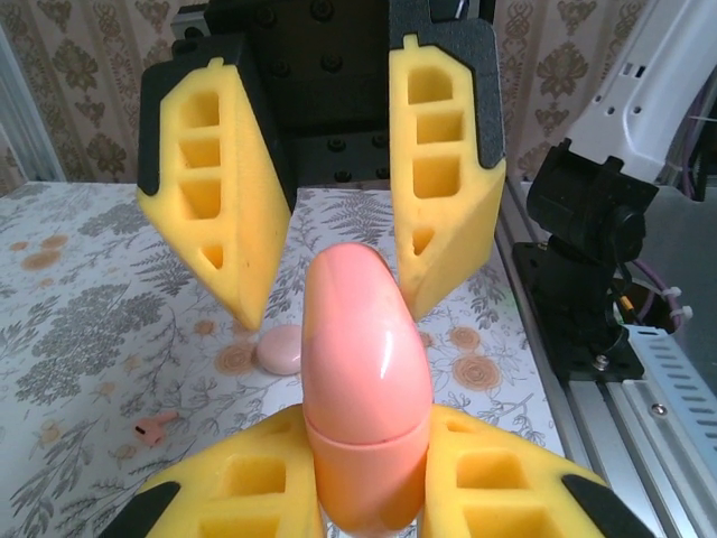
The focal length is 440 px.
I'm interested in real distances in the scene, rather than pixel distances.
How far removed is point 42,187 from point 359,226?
1.664 ft

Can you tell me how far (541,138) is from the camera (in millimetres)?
652

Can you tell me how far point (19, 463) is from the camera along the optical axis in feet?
0.977

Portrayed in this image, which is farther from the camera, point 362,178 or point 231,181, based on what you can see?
point 362,178

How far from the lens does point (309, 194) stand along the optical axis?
2.101 ft

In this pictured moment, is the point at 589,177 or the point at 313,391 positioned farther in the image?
the point at 589,177

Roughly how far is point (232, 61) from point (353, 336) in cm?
8.5

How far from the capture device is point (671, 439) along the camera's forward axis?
309mm

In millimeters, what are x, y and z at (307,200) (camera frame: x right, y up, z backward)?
(-79, 100, -627)

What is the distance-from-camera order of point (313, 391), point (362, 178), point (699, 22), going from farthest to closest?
point (699, 22), point (362, 178), point (313, 391)

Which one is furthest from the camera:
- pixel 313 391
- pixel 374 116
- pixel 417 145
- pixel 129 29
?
pixel 129 29

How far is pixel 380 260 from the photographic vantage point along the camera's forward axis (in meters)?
0.087

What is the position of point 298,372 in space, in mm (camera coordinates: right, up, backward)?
(-53, -86, -363)

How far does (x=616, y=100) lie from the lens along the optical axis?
1.045 feet

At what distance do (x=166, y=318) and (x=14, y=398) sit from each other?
0.421 feet

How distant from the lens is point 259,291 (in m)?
0.111

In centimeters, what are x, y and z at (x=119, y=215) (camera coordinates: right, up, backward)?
(-33.1, 7.4, -59.1)

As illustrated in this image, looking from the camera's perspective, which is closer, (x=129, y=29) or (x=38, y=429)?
(x=38, y=429)

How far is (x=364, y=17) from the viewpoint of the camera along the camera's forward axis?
0.393 feet

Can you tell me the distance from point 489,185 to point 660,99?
0.959ft

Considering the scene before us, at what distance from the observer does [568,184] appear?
348 millimetres

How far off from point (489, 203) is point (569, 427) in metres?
0.287

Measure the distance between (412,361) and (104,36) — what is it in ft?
2.470
